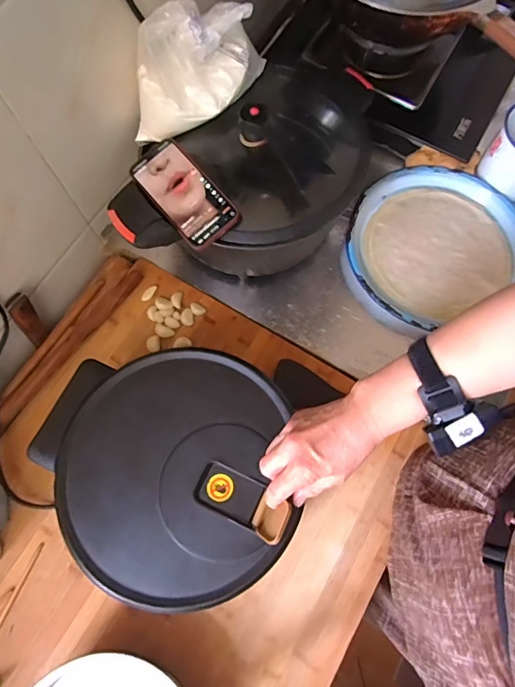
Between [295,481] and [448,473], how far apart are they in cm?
15.0

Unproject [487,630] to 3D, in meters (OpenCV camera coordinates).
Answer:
(0.176, 0.219, 0.326)

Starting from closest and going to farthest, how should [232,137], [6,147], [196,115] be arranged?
1. [6,147]
2. [196,115]
3. [232,137]

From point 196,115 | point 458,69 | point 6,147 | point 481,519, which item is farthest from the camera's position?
point 458,69

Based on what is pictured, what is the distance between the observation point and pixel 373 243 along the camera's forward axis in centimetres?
72.5

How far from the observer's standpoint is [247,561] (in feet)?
1.564

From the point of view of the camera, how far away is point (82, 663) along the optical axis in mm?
498

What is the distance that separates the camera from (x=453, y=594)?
0.353 meters

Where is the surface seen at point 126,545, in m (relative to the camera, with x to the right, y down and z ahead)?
(-0.143, 0.222, 0.483)

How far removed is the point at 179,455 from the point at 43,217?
0.365 m

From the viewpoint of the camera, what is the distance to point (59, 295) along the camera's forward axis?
682mm

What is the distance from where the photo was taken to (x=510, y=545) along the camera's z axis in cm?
30.2

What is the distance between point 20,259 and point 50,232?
56mm

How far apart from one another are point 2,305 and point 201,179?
320 mm

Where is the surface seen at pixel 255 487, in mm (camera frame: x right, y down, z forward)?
(-1, 167, 503)

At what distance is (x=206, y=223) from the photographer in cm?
56.1

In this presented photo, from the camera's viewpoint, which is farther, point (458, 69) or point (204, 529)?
point (458, 69)

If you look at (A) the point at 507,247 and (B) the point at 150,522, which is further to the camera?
(A) the point at 507,247

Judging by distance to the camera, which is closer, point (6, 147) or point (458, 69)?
point (6, 147)

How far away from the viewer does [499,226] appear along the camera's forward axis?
735 mm

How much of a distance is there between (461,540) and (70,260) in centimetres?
63.7

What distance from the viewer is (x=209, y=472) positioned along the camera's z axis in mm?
509

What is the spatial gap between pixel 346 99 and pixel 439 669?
732mm
